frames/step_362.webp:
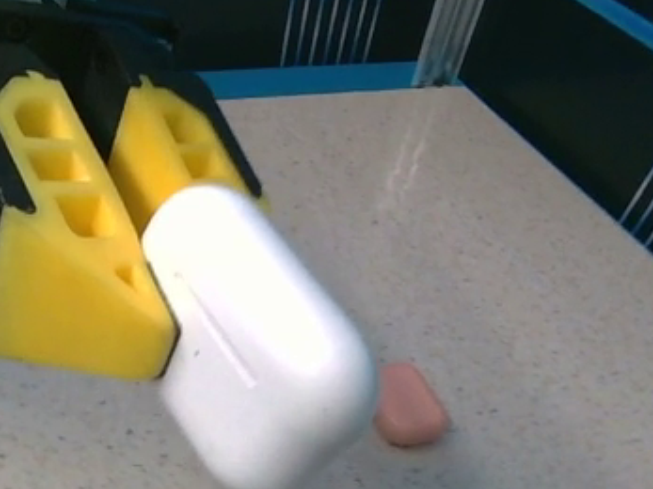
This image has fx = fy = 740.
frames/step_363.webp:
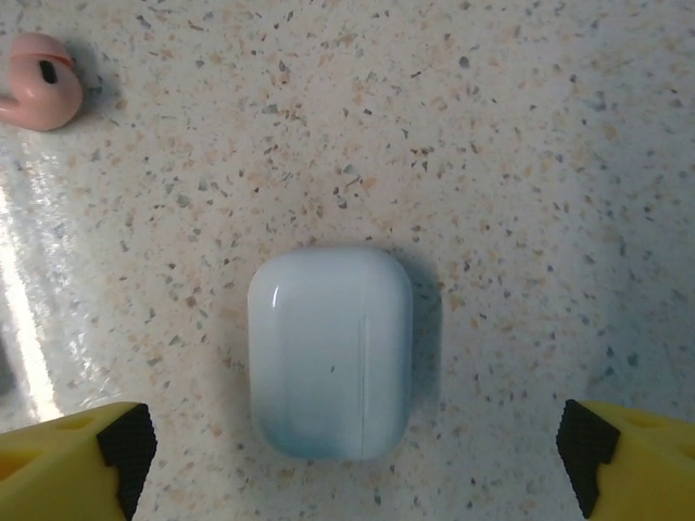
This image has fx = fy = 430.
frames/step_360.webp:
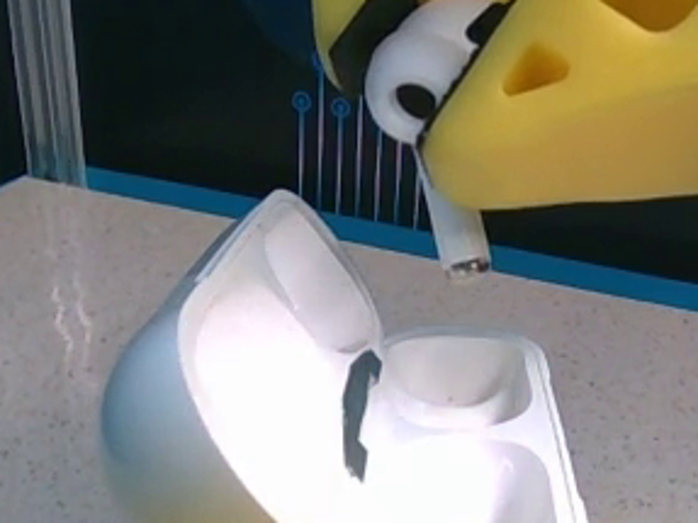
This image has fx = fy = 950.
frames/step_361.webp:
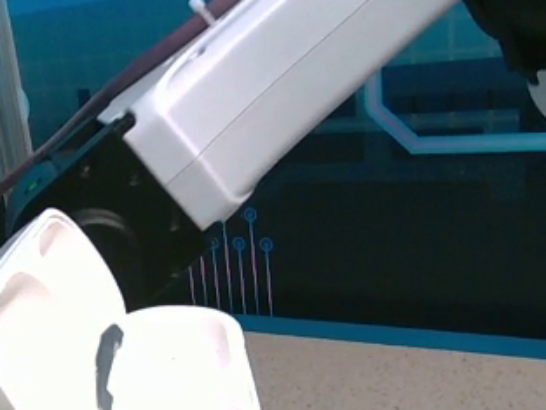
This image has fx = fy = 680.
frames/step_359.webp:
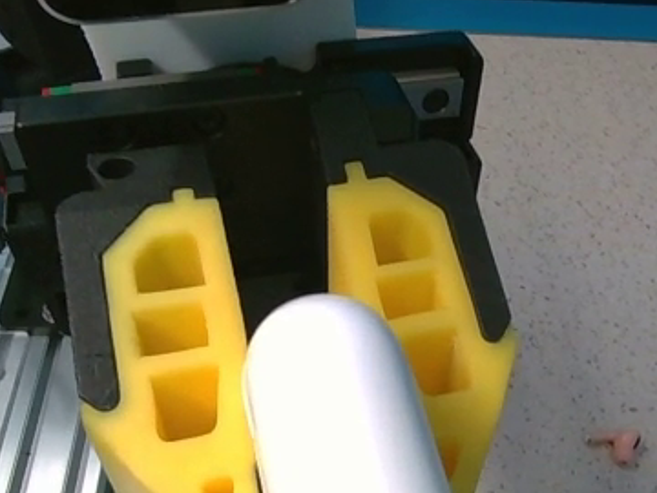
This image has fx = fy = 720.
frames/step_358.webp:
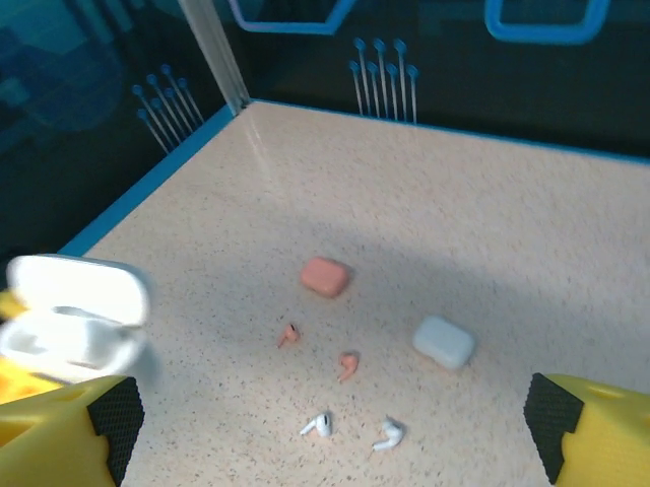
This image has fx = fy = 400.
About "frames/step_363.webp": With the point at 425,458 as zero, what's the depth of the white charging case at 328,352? I'd say -2.8 cm.
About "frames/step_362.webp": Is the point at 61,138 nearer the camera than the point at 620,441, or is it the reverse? The point at 61,138 is the nearer one.
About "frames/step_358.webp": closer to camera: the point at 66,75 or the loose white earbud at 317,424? Pretty sure it's the loose white earbud at 317,424.
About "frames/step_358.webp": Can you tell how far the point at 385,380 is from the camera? The point at 385,380 sits about 41.5 cm away.
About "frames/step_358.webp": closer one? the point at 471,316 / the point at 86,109 Closer: the point at 471,316
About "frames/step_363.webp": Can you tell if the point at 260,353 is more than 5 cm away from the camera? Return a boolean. true
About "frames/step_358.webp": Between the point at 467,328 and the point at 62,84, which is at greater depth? I think the point at 62,84.
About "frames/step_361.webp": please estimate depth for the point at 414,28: The depth is 27.4 cm.
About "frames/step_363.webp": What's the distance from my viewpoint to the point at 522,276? Around 13.2 cm.
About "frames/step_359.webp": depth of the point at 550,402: It's about 42.8 cm away.
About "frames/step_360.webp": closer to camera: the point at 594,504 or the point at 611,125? I'd say the point at 611,125.
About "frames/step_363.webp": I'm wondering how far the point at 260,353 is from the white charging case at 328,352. Approximately 1.8 cm.
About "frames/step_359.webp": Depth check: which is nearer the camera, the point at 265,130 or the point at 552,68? The point at 265,130 is closer.
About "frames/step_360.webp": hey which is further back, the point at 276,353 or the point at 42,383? The point at 42,383, it's more distant.
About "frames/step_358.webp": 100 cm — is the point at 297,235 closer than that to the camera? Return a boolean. true
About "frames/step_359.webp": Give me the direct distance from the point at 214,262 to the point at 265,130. Just about 3.7 cm.
